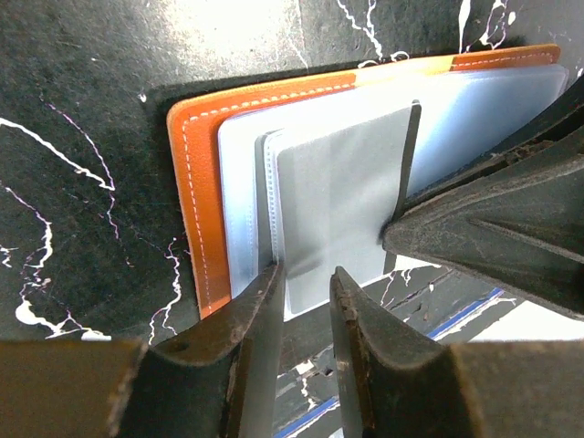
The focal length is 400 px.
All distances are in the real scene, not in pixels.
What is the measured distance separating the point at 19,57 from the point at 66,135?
1.9 cm

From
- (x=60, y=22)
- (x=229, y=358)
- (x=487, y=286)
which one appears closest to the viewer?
(x=229, y=358)

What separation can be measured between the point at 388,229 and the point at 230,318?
0.282ft

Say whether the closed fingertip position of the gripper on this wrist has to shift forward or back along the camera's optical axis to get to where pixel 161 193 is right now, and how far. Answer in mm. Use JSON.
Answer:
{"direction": "back", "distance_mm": 32}

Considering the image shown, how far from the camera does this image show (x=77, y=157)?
3.95 inches

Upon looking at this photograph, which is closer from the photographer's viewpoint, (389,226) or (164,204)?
(164,204)

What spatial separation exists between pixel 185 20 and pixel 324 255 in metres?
0.093

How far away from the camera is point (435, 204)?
144mm

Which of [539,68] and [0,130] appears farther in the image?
[539,68]

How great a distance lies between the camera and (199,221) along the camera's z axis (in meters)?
0.122

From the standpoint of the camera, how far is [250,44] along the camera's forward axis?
105 mm

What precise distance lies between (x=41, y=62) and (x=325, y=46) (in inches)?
2.83

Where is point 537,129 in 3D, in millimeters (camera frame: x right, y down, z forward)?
(88, -32, 137)

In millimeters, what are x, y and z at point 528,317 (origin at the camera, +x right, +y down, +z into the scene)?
(237, 98, 379)

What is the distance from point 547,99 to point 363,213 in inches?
3.71

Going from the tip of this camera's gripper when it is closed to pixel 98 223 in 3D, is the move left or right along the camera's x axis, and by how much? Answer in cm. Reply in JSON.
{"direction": "left", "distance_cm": 5.9}

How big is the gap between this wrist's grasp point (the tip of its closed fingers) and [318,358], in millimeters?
96

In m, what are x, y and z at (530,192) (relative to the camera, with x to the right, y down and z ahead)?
(0.080, -0.009, 0.128)

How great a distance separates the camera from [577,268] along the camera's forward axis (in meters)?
0.136

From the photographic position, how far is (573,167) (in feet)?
0.367

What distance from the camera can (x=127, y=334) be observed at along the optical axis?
14.2 centimetres

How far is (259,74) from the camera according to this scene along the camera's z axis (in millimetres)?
111

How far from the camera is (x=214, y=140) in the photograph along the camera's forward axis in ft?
0.356

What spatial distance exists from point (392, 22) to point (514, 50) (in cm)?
6.3

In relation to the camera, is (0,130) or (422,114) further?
(422,114)

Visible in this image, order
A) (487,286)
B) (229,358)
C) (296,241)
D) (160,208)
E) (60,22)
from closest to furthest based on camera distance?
(229,358)
(60,22)
(160,208)
(296,241)
(487,286)

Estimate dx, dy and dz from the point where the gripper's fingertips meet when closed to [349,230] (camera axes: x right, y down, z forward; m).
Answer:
(0.017, -0.015, 0.003)
